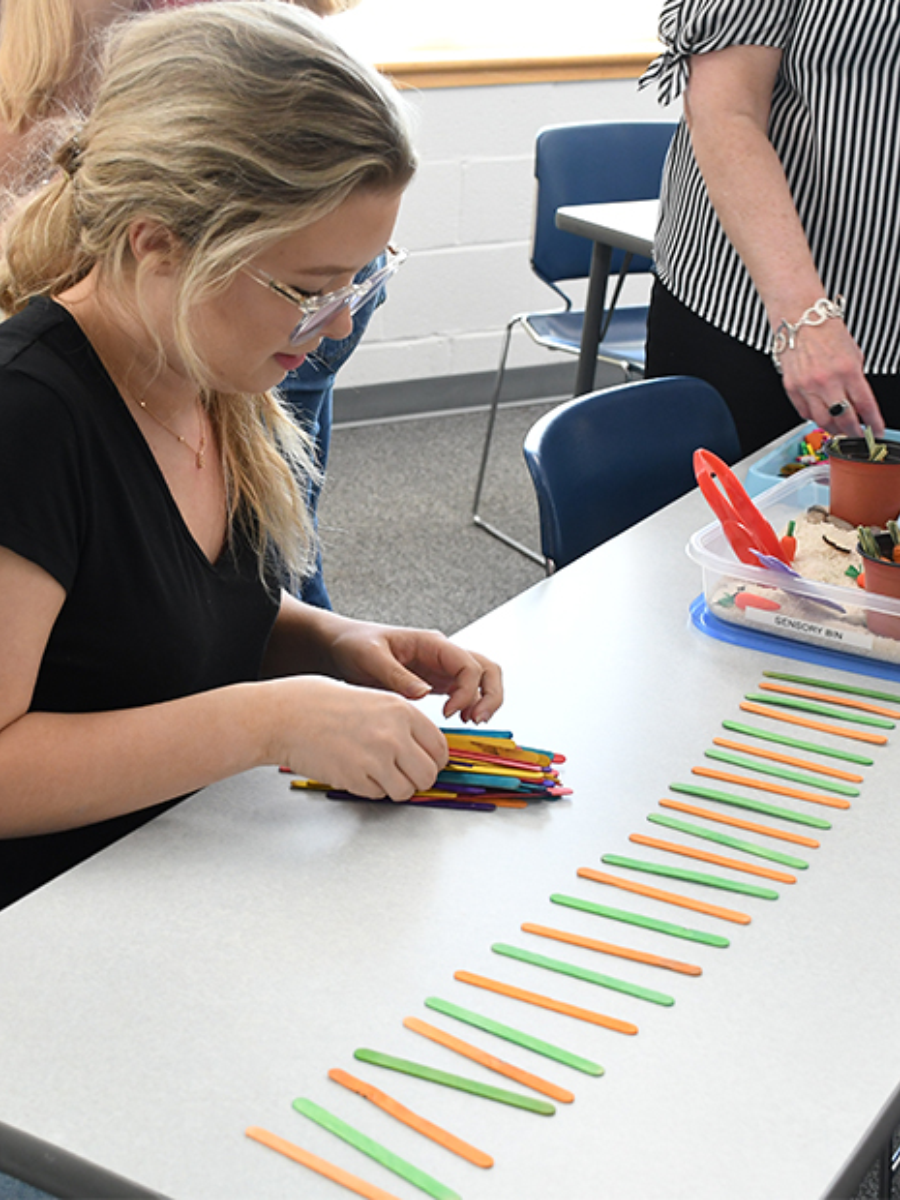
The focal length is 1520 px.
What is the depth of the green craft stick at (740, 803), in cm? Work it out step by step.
Edge pixels: (670, 785), (830, 826)
True span ≈ 11.6 cm
Span in the image = √((830 − 670)² + (826 − 785)²) = 165 px
Distance = focal length × true span / span in the image = 1520 × 11.6 / 165 = 106.9 cm
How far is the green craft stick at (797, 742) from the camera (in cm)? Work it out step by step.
Edge pixels: (722, 724), (872, 763)
True span ≈ 11.8 cm
Span in the image = √((872 − 722)² + (763 − 724)²) = 155 px
Distance = focal length × true span / span in the image = 1520 × 11.8 / 155 = 115.7 cm
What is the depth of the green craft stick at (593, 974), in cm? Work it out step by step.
Edge pixels: (492, 946), (673, 1003)
True span ≈ 10.9 cm
Span in the image = √((673 − 492)² + (1003 − 946)²) = 190 px
Distance = focal length × true span / span in the image = 1520 × 10.9 / 190 = 87.2 cm
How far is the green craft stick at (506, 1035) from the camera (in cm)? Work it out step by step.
Edge pixels: (426, 1000), (603, 1073)
True span ≈ 10.3 cm
Span in the image = √((603 − 426)² + (1073 − 1000)²) = 191 px
Distance = focal length × true span / span in the image = 1520 × 10.3 / 191 = 82.0 cm
